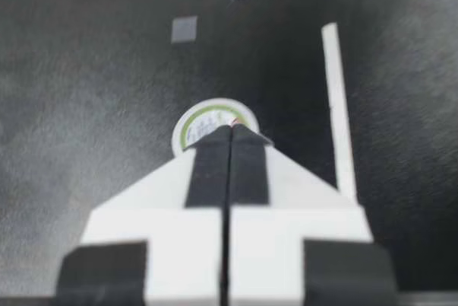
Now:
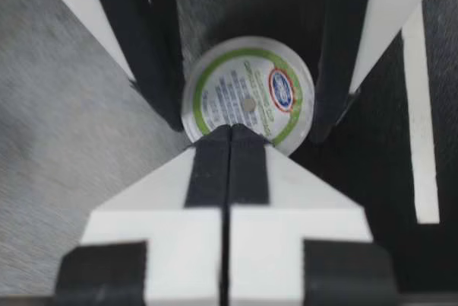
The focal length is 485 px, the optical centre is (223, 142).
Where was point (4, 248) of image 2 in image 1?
[43, 253]
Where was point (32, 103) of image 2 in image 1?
[72, 150]
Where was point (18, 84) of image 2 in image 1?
[63, 138]
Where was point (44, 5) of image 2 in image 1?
[86, 86]
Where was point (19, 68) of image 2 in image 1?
[65, 127]
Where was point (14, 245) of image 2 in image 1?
[51, 250]
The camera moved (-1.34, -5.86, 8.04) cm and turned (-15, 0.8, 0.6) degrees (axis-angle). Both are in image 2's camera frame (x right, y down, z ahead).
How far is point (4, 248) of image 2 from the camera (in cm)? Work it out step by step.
Match in image 1: (43, 253)
Lens distortion: small
Without the rotation = (43, 253) rotated by (15, -0.8, -0.6) degrees = (40, 126)
Disparity in y = 126 - 248 = -122 px
Pixels from centre = 126 - 142 = -16 px
Depth = (focal length * move down - pixels from centre * move ahead) / disparity = (485 * (-5.86) - (-16) * 8.04) / (-122) = (-2842.1 - (-128.64)) / (-122) = -2713.46 / (-122) = 22.2 cm
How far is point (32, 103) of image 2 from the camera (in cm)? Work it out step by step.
Match in image 1: (72, 150)
Lens distortion: small
Without the rotation = (72, 150) rotated by (15, -0.8, -0.6) degrees = (59, 22)
Disparity in y = 22 - 103 = -81 px
Pixels from centre = 22 - 142 = -120 px
Depth = (focal length * move down - pixels from centre * move ahead) / disparity = (485 * (-5.86) - (-120) * 8.04) / (-81) = (-2842.1 - (-964.8)) / (-81) = -1877.3 / (-81) = 23.2 cm
